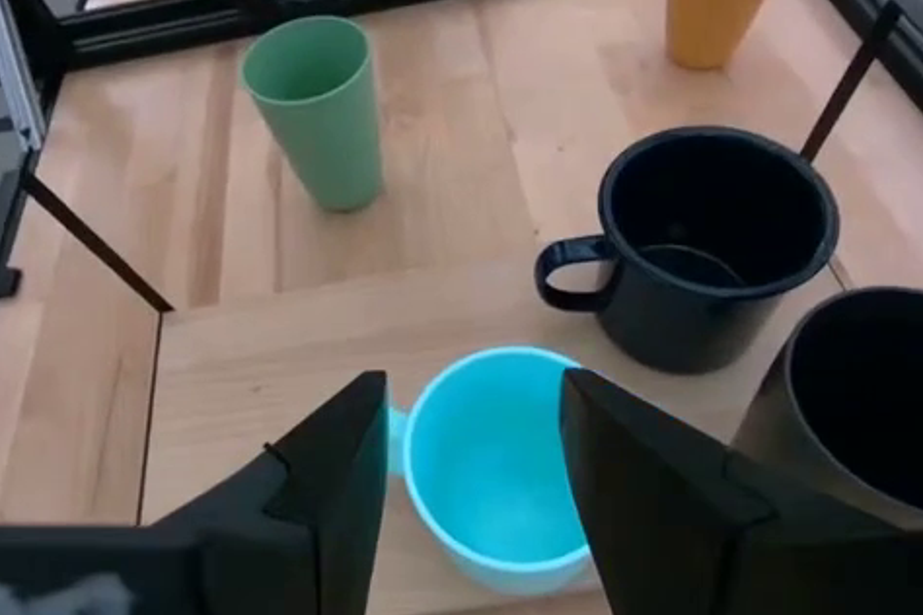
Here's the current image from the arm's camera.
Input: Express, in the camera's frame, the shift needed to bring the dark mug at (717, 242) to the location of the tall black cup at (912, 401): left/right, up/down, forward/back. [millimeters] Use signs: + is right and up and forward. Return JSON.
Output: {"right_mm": 10, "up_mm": -67, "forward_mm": -128}
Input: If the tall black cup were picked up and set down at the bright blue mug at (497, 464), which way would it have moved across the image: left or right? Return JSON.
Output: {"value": "left"}
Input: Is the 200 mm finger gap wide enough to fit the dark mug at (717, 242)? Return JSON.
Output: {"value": true}
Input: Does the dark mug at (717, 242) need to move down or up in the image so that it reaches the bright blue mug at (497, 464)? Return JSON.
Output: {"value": "down"}
